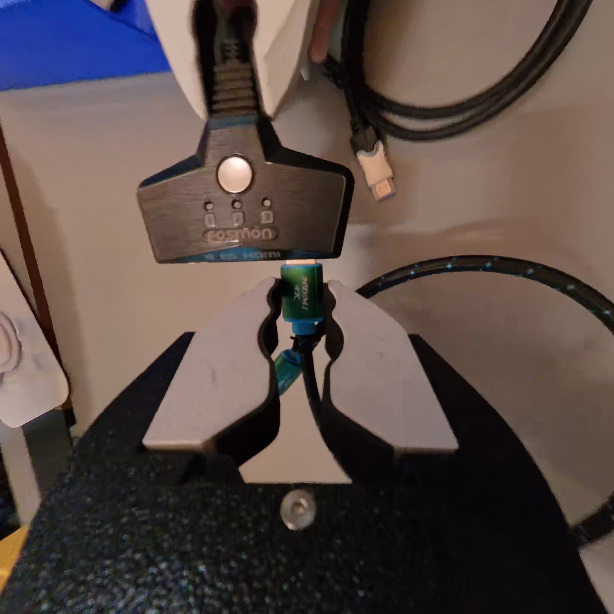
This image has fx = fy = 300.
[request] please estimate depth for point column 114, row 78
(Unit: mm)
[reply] 271 millimetres from the camera.
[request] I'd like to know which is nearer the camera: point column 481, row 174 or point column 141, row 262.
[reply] Point column 481, row 174 is in front.
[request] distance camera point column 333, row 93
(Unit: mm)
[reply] The depth is 222 millimetres.
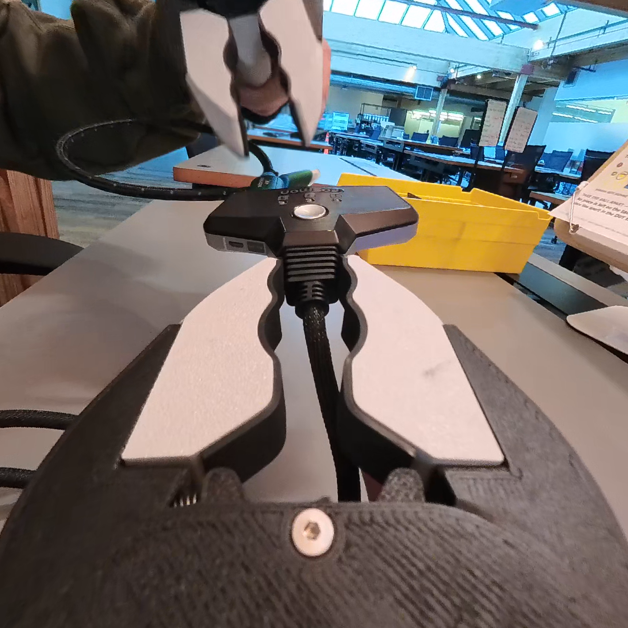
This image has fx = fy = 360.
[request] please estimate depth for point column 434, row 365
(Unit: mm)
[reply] 83 millimetres from the camera.
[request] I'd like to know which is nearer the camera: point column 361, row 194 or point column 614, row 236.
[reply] Point column 361, row 194 is in front.
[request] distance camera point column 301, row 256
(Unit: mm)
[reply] The depth is 137 millimetres.
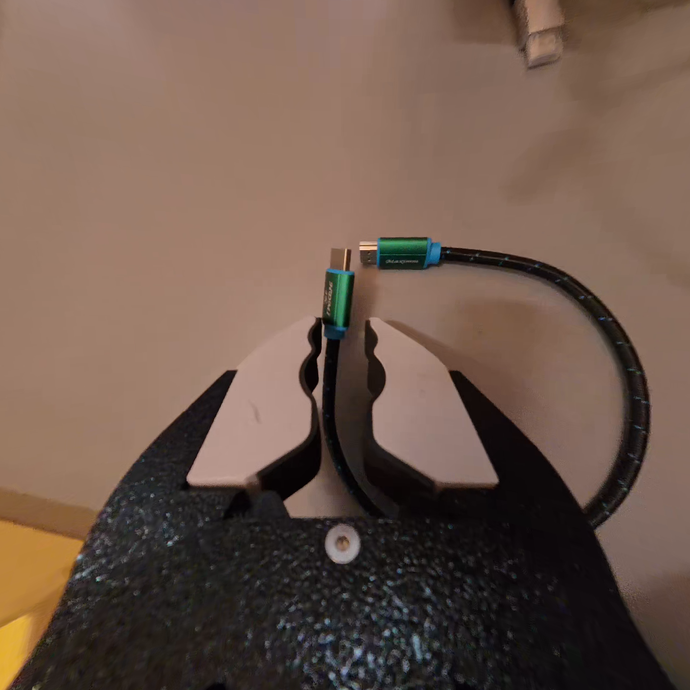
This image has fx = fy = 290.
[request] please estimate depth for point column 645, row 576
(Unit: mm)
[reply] 143 millimetres from the camera.
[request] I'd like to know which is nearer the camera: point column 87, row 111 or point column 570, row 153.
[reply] Point column 570, row 153 is in front.
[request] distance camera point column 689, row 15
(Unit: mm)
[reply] The depth is 150 millimetres.
